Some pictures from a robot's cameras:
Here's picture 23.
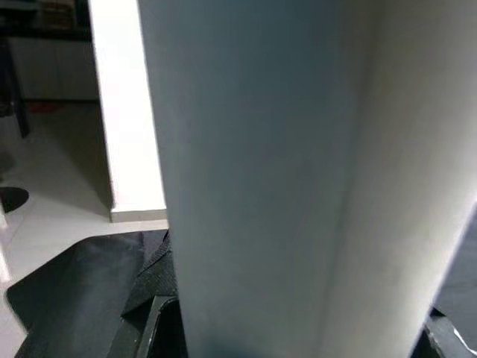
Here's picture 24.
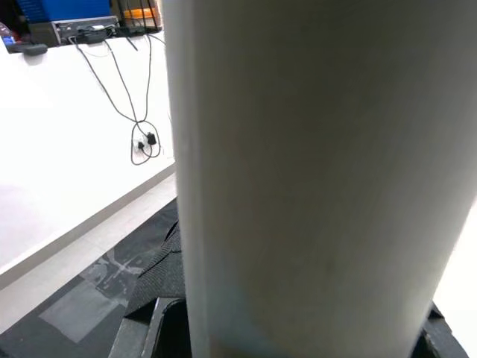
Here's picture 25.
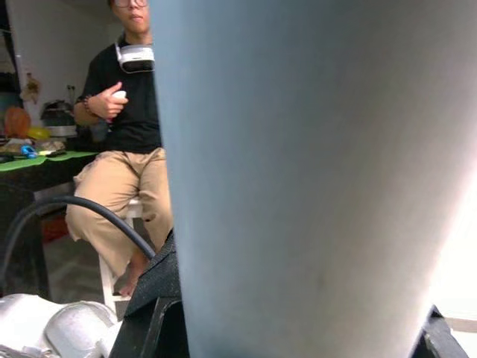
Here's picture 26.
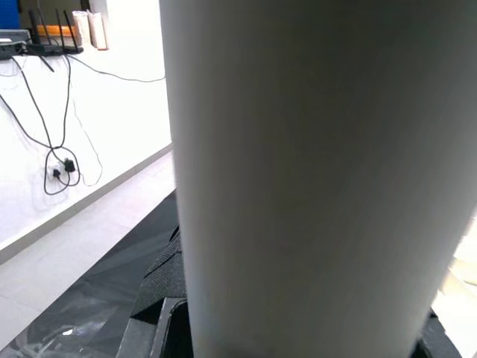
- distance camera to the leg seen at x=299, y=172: 4.7 centimeters
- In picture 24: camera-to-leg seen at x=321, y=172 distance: 4.5 centimeters
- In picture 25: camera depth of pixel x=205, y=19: 4.4 centimeters
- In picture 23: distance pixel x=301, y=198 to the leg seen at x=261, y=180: 0.7 centimeters
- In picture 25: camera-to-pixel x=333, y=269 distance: 5.1 centimeters
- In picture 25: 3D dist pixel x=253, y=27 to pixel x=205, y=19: 0.8 centimeters
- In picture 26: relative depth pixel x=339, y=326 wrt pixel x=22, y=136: -128.1 centimeters
